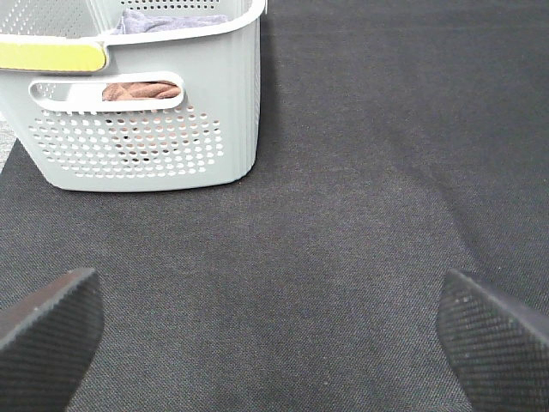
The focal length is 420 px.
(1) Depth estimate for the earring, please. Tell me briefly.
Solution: I don't see the earring anywhere in the frame.
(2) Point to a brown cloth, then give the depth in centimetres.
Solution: (141, 89), 38.5 centimetres
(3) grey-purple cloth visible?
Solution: yep
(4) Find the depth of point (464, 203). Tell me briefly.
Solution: Measured from the camera, point (464, 203) is 40.7 centimetres away.
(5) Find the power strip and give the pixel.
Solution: No power strip in view, so I can't say.
